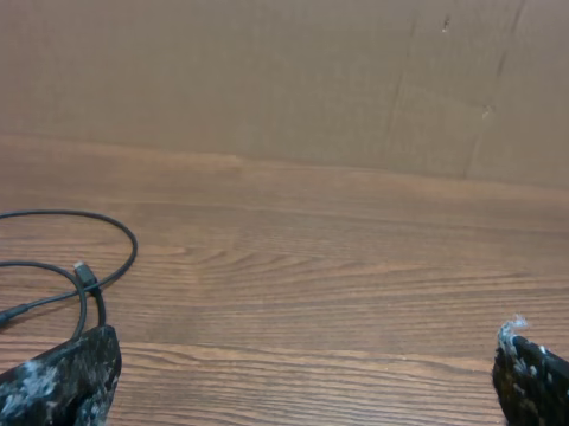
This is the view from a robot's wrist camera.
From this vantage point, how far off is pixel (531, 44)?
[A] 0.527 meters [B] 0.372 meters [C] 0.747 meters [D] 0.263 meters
[A] 0.527 meters
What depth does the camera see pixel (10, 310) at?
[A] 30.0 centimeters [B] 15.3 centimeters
[A] 30.0 centimeters
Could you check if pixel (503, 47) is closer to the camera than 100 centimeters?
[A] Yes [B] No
[A] Yes
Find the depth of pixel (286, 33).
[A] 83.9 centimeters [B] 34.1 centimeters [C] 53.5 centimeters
[C] 53.5 centimeters
